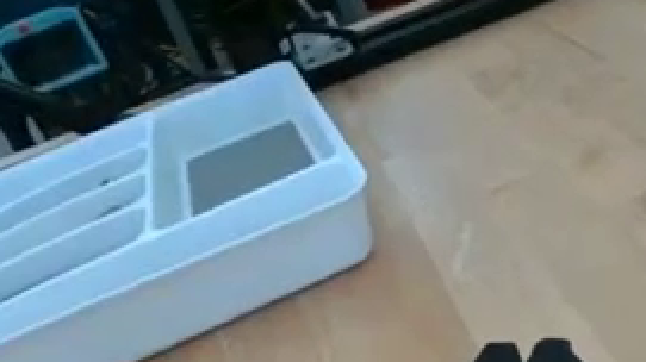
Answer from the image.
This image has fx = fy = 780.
farther item, point 265,22 vs point 292,201: Point 265,22.
point 644,67 camera range: 52.2 cm.
point 139,315 depth value: 41.4 cm.
viewer distance to point 299,294: 42.8 cm.
depth reading for point 87,146: 65.8 cm.
point 573,20 camera depth: 66.0 cm.
